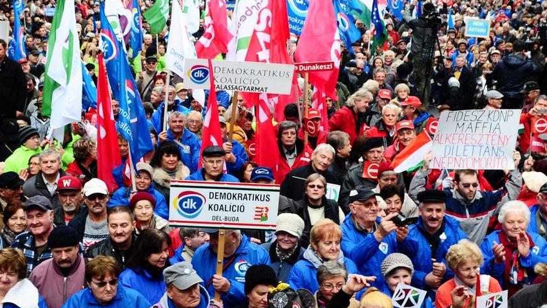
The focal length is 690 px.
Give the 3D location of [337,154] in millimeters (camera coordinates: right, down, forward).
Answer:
(696, 10, 7604)

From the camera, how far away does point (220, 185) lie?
4.46 m

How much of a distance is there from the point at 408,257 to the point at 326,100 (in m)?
6.34

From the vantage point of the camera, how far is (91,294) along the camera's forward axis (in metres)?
4.36

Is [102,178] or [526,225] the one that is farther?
[102,178]

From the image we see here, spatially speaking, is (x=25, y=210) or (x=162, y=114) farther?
(x=162, y=114)

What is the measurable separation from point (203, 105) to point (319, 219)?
14.3ft

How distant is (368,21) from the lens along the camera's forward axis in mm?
16653

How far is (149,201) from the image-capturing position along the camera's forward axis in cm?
569

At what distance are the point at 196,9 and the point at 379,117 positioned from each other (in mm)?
6845

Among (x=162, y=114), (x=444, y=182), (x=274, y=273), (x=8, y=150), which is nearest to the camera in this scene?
(x=274, y=273)

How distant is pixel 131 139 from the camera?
7457 millimetres

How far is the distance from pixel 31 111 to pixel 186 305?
7477mm

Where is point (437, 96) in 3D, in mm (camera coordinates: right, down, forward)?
(3135, -1095, 13479)

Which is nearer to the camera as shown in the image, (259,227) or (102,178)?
(259,227)

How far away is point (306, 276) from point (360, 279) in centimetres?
61

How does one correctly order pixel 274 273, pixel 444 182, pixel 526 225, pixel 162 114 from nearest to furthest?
1. pixel 274 273
2. pixel 526 225
3. pixel 444 182
4. pixel 162 114

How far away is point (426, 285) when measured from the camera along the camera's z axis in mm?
5134

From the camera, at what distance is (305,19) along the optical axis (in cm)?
1151

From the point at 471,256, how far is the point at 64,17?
17.6ft

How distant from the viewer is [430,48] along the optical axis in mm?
13502

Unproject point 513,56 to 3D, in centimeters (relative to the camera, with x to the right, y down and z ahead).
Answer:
(433, -177, 1280)

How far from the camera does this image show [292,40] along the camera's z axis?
15.3 m
